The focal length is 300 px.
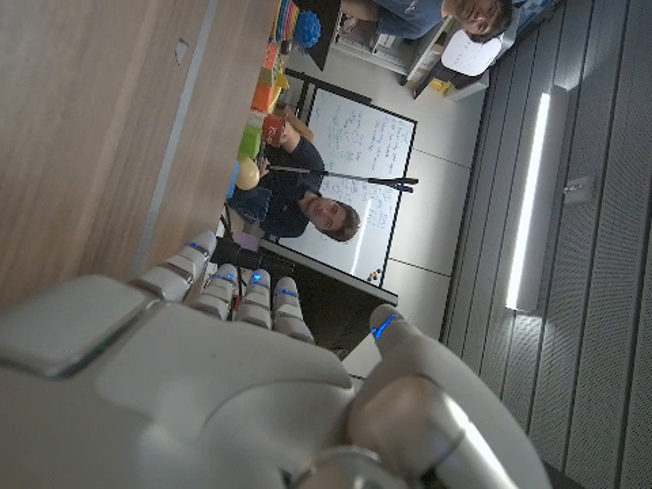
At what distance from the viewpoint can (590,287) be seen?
1443 mm

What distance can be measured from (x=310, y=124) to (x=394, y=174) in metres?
0.655

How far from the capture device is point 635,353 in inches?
48.25

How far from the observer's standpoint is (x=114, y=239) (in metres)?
0.194

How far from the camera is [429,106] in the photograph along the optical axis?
249.6cm

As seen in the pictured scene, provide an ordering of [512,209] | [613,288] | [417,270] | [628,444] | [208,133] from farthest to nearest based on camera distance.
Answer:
1. [417,270]
2. [512,209]
3. [613,288]
4. [628,444]
5. [208,133]

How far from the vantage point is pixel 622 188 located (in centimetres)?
142.3

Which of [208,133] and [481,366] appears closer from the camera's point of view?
[208,133]

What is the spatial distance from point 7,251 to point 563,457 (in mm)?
1926

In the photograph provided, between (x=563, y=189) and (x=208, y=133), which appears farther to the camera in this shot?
(x=563, y=189)

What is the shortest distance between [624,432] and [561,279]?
25.33 inches

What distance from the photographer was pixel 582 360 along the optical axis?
1.396 metres

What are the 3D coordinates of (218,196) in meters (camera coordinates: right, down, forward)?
(-0.166, -0.068, 0.453)

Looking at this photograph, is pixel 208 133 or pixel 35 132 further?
pixel 208 133

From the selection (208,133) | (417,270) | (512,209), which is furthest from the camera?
(417,270)

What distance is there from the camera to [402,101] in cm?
244.6

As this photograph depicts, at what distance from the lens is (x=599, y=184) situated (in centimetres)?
152.6

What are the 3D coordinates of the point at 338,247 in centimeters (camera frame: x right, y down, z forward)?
(8.2, 2.3, 204.3)

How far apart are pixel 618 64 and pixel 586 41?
1.077 feet

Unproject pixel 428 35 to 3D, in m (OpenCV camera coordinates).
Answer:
(0.645, -1.223, 1.974)

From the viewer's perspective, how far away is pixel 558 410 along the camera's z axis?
1.432m

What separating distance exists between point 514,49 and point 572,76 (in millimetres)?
761

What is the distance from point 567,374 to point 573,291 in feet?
1.193
